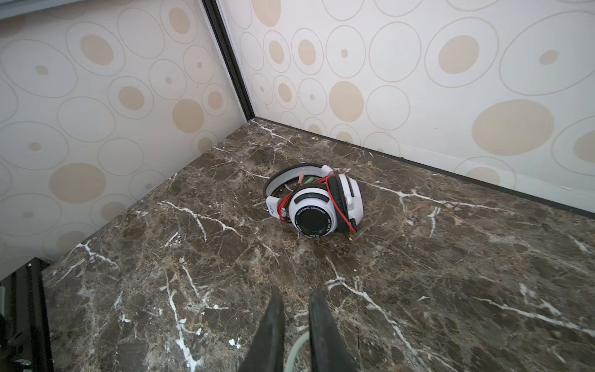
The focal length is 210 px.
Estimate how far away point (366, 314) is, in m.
0.310
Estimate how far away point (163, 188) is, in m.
0.625
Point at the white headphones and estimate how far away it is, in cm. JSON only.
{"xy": [323, 207], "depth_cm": 35.5}
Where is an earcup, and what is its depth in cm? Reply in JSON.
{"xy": [335, 188], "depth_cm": 35.9}
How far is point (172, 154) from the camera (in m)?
0.701
